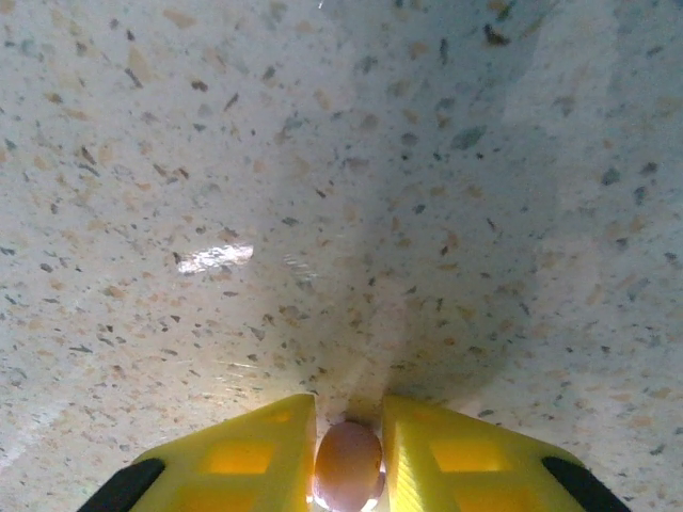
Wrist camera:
| larger camera distance the speckled tabletop at (342, 160) or the small pinkish earbud at (347, 465) | small pinkish earbud |
| larger camera distance the spot at pixel (272, 181) or the spot at pixel (381, 430) | spot at pixel (381, 430) |
| larger camera distance the spot at pixel (90, 447) or the spot at pixel (289, 88) | spot at pixel (90, 447) |
